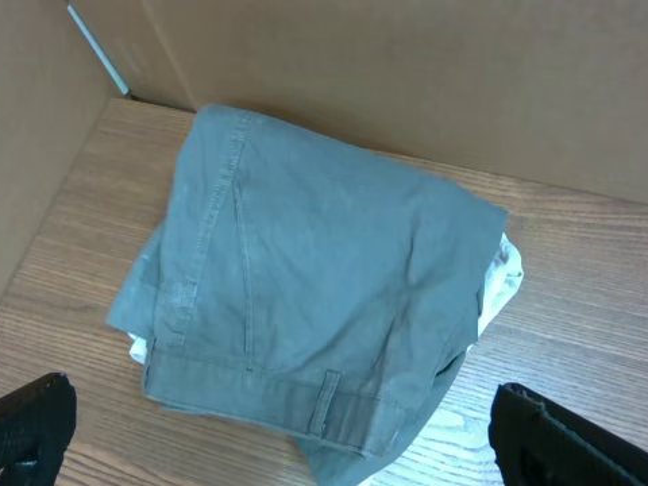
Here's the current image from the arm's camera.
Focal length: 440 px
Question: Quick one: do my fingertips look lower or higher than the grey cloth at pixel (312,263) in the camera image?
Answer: Lower

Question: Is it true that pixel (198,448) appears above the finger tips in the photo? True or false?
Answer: False

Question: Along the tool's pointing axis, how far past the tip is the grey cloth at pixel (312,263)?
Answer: 23.5 cm

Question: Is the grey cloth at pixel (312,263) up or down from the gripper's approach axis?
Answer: Down

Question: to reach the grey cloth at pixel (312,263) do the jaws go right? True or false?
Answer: True

